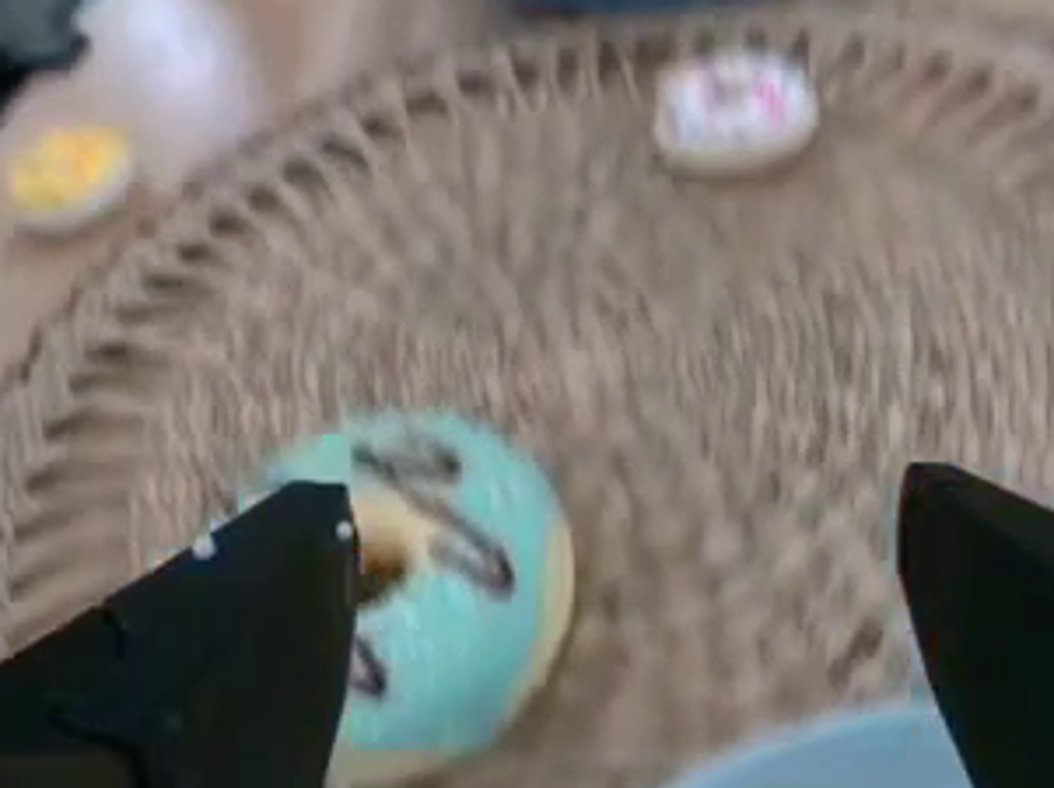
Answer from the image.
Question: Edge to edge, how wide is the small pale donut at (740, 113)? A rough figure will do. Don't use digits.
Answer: five centimetres

